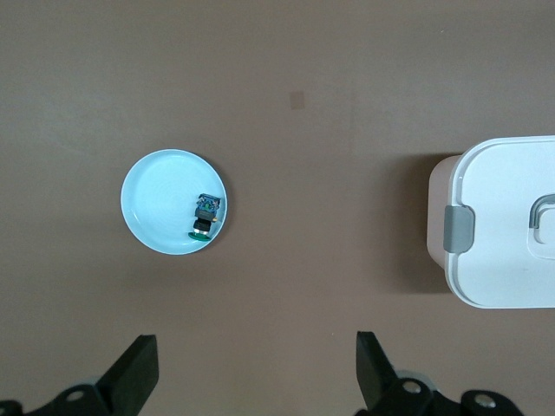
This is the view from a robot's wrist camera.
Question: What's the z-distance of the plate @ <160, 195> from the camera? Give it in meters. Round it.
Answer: 0.59 meters from the camera.

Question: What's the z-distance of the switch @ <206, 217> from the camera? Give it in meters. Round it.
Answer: 0.57 meters from the camera.

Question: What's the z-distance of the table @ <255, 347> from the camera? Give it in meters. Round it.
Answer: 0.64 meters from the camera.

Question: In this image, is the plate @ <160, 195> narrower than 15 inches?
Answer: Yes

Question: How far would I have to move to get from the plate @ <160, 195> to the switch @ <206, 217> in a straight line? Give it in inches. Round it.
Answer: It comes to 4 inches.

